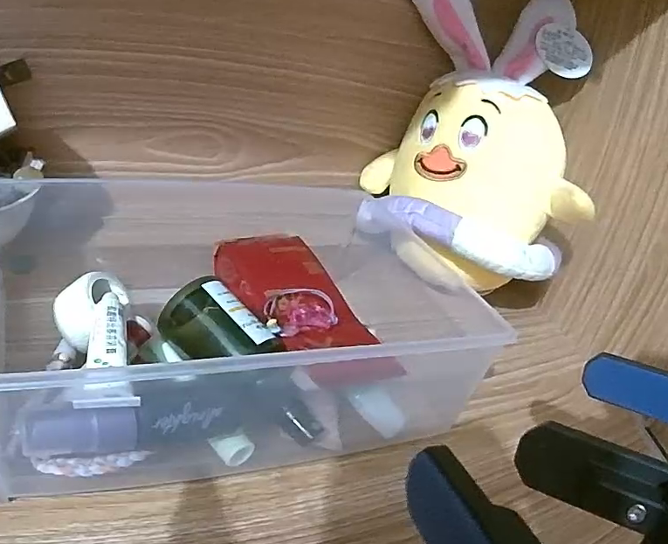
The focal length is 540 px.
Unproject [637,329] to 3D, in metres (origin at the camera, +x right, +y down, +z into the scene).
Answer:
(0.252, 0.040, 0.388)

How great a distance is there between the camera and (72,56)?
1.073 ft

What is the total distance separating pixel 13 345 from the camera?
24.8 centimetres

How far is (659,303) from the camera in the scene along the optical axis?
1.215ft

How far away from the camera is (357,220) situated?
1.246ft

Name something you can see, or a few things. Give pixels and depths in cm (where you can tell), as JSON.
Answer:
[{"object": "red packet", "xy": [287, 289], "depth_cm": 29.9}, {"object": "dark green bottle", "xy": [213, 320], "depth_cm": 24.6}, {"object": "white tube", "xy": [110, 333], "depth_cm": 20.8}, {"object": "clear plastic bin", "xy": [427, 390]}]

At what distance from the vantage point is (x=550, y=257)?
0.386 meters

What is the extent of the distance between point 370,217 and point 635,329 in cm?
24.0

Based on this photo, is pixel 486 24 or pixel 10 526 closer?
pixel 10 526

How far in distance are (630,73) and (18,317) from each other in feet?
1.587

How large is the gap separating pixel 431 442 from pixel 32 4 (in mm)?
379

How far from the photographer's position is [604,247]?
0.417 meters

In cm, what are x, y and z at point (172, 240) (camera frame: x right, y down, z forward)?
(-9.8, -2.0, 31.9)

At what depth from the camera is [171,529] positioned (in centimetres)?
19.5

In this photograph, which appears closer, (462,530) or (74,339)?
(462,530)

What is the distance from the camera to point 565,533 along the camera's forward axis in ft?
0.839

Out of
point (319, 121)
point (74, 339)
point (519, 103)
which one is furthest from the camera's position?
point (319, 121)

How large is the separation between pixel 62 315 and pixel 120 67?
0.677 feet
